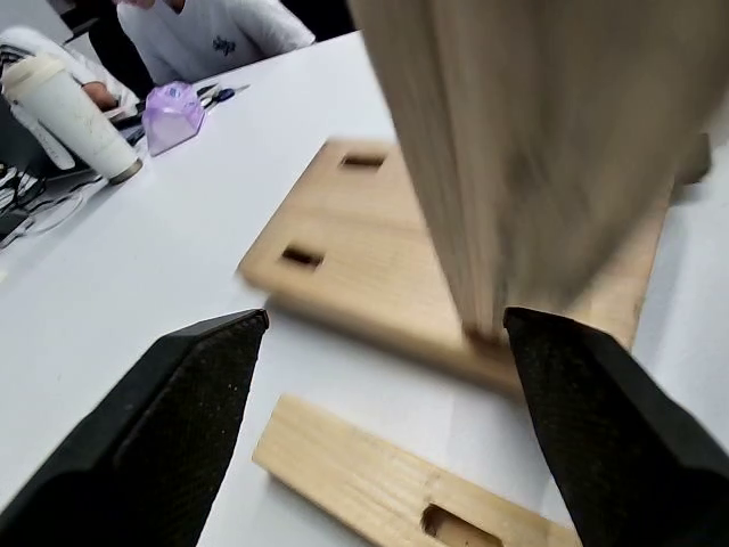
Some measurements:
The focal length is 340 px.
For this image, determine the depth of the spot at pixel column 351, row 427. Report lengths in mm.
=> 161 millimeters.
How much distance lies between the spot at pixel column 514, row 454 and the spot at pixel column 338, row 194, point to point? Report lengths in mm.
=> 200 millimeters.
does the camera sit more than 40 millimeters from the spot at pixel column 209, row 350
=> Yes.
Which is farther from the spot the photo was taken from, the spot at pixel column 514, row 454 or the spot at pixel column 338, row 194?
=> The spot at pixel column 338, row 194.
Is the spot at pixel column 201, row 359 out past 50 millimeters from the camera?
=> Yes.
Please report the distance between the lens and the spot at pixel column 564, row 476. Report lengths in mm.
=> 69 millimeters.
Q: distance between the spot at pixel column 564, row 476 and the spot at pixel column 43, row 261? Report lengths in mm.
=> 646 millimeters.
